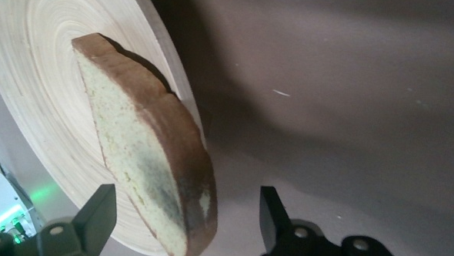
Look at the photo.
Identify whether the bread located at <155, 155> is left or right of the gripper in the image.
left
From the wrist camera's point of view, how high or low is the bread located at <155, 155> relative to the gripper's aim? Round it. Write numbers in words.
three centimetres up
